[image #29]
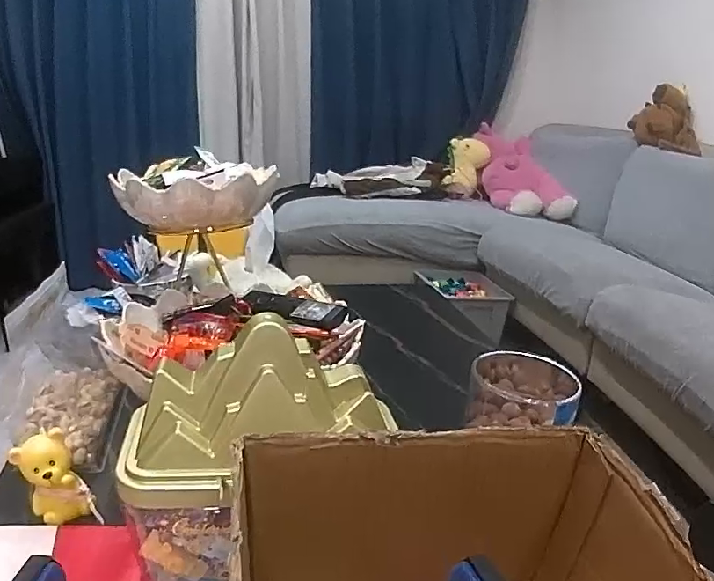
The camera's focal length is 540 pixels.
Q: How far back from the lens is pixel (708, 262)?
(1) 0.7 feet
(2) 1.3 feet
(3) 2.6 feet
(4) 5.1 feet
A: (4)
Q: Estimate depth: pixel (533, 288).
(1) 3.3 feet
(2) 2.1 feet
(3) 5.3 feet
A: (3)
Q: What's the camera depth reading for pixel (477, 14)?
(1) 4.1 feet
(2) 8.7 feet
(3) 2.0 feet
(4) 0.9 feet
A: (2)
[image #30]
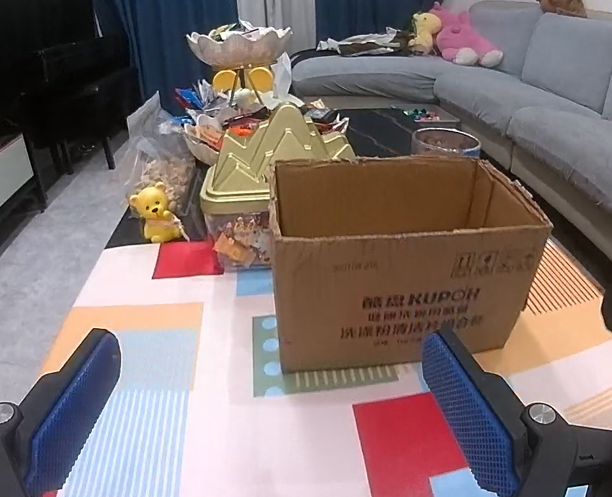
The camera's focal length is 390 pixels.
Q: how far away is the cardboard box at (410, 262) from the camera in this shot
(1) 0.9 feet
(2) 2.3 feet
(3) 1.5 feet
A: (1)
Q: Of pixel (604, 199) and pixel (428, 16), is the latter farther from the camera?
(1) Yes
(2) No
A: (1)
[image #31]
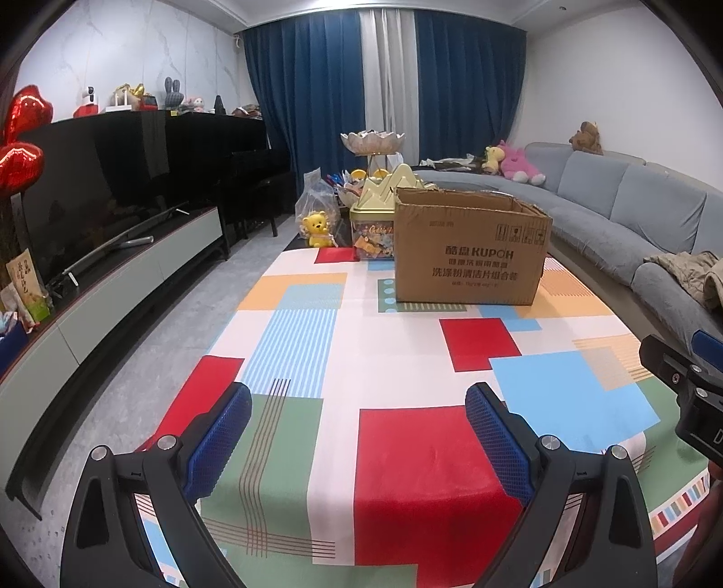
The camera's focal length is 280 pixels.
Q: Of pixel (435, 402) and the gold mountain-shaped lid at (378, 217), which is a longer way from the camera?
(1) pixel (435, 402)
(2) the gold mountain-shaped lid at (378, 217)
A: (2)
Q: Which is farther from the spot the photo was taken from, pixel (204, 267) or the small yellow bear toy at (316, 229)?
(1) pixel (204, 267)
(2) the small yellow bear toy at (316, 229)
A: (1)
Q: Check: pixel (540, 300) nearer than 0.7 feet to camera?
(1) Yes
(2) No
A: (2)
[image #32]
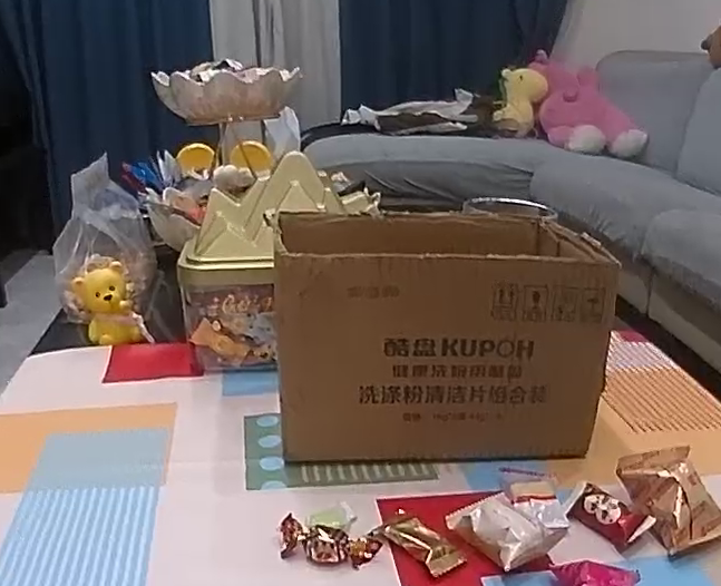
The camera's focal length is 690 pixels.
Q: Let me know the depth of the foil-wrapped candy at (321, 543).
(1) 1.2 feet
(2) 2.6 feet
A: (1)
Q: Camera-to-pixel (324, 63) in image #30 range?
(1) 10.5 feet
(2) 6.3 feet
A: (2)
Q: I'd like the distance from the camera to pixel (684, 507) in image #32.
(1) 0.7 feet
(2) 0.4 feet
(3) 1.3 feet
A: (3)
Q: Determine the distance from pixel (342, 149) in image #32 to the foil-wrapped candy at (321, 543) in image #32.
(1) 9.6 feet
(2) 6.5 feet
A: (2)
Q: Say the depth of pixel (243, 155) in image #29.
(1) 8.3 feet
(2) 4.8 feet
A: (1)
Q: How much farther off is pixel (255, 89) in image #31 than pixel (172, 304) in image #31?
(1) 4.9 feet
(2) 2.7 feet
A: (2)
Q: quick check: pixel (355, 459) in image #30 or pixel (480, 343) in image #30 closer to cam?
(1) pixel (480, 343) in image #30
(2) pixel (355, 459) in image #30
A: (2)
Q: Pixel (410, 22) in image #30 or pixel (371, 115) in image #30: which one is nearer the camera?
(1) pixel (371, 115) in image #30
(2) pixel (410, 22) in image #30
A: (1)
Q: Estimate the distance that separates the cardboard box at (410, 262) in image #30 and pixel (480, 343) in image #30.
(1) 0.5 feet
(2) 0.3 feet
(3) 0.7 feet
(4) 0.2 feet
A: (1)
